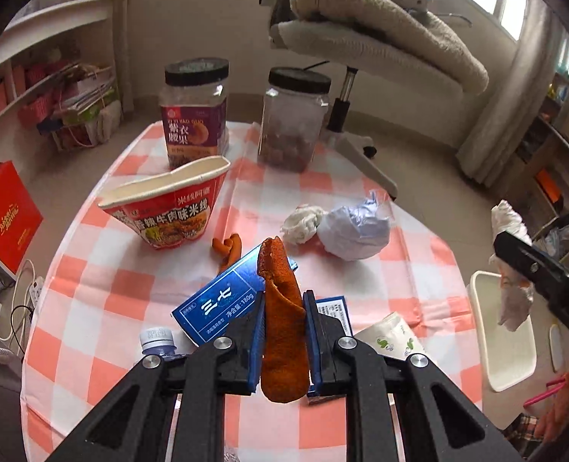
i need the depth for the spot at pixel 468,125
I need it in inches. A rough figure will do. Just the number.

42

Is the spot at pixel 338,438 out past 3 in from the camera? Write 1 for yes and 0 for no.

1

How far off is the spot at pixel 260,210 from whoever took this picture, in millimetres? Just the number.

320

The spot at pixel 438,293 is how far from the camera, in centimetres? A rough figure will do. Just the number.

28

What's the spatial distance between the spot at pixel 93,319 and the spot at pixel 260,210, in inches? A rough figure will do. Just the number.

10

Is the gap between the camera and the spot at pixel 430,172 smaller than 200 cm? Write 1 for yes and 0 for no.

1

